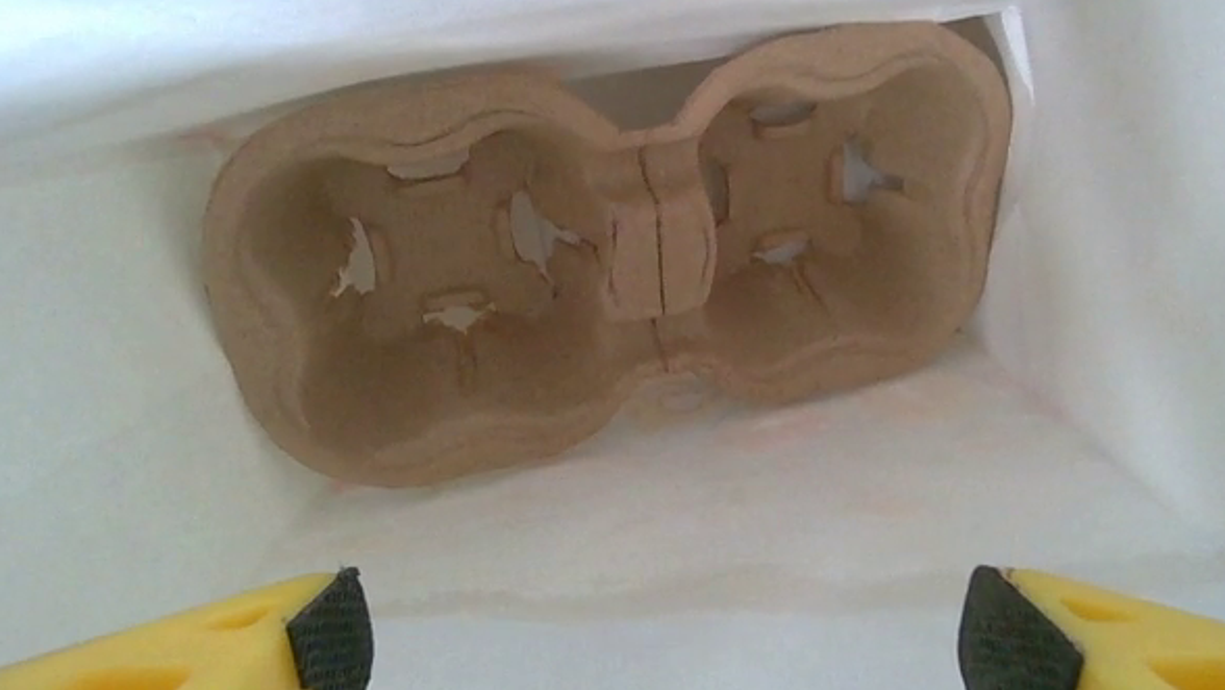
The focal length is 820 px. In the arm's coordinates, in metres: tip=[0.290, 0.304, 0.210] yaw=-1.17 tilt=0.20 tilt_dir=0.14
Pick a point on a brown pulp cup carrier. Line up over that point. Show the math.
Brown pulp cup carrier: at (621, 272)
Where the gripper would land: (634, 307)
Error right in the image ≈ -0.003 m
Error up in the image ≈ 0.011 m
Image right, in the arm's axes = (cos(yaw), sin(yaw)) = (cos(-1.17), sin(-1.17)) = (0.390, -0.921)
Image up, in the arm's axes = (-sin(yaw), cos(yaw)) = (0.921, 0.390)
Move = error right × image right + error up × image up = -0.003 × (0.390, -0.921) + 0.011 × (0.921, 0.390) = (0.009, 0.007) m
Goal = tip + move = (0.290, 0.304) + (0.009, 0.007) = (0.299, 0.311) m
Distance to move = √(0.009² + 0.007²) = 0.011 m
Lined up to begin with (within 0.02 m)? 0.011 < 0.02, so yes
